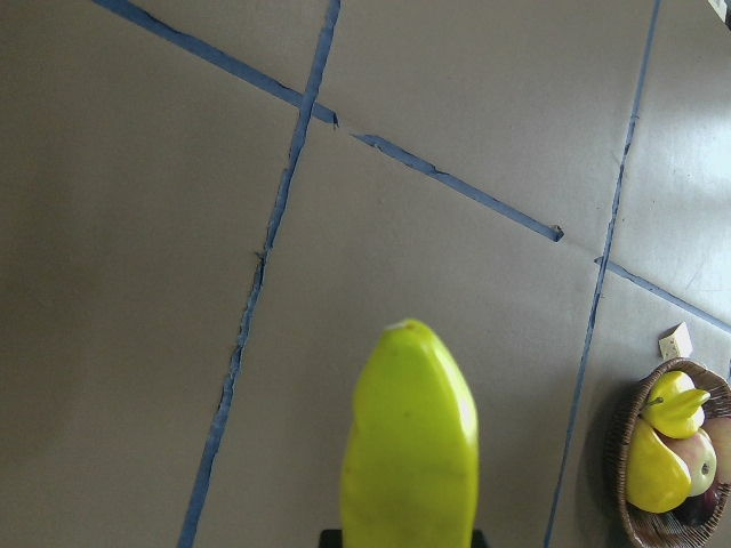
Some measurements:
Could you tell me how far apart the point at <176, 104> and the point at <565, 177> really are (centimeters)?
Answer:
38.9 cm
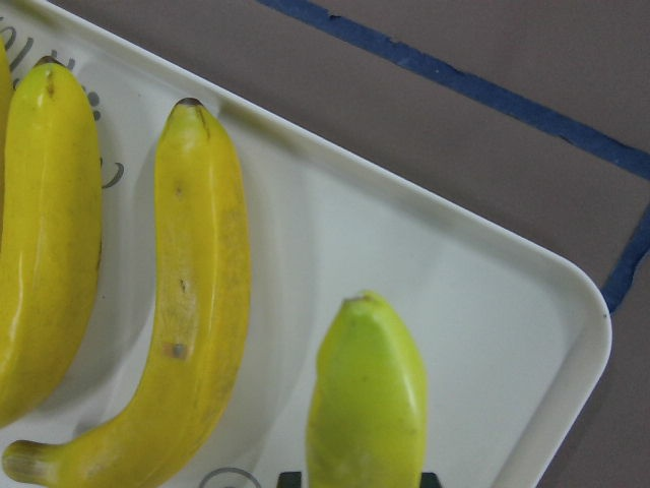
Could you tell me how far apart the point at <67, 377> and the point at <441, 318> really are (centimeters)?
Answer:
19.1 cm
